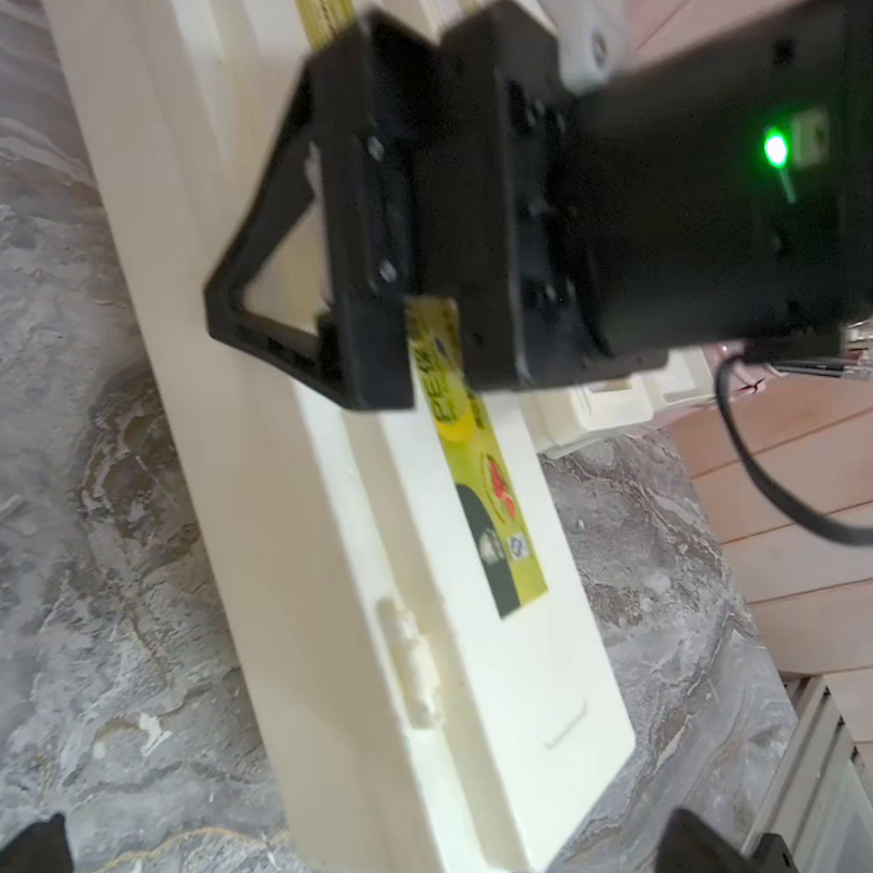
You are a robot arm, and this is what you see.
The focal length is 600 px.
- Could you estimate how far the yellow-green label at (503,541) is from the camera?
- It's about 174 mm away.
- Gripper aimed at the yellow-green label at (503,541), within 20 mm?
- No.
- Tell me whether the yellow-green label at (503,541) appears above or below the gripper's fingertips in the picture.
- The yellow-green label at (503,541) appears above the gripper's fingertips in the picture.
